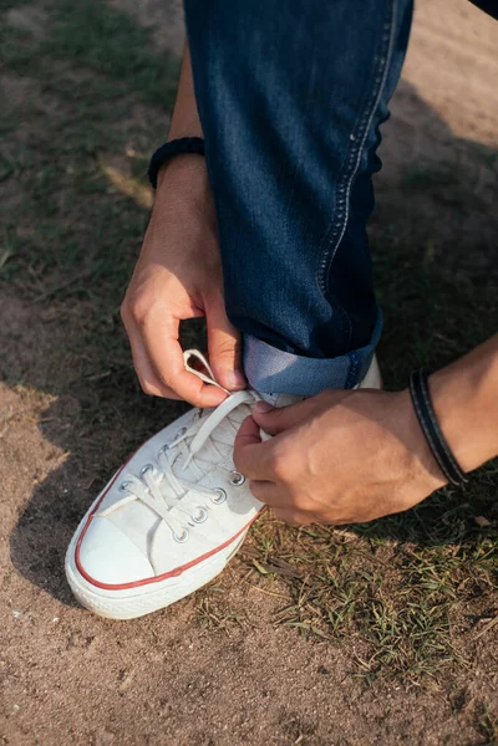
the white sneaker at pixel (168, 512) / the rolled jean cuff at pixel (305, 368) distance: 141 mm
farther from viewpoint the rolled jean cuff vs the black bracelet at pixel (433, 429): The rolled jean cuff
camera-to-white rubber sole at pixel (167, 586) distance: 839 mm
Euclidean distance the black bracelet at pixel (433, 429) to the white rubber sole at pixel (167, 586): 237 mm
distance from the surface at (443, 262) to the surface at (189, 607): 431 mm
depth to the white sneaker: 858 mm
sensor-to-surface at (394, 382) distance: 1003 mm
the surface at (143, 296) ↔ the surface at (394, 382) distance: 265 mm
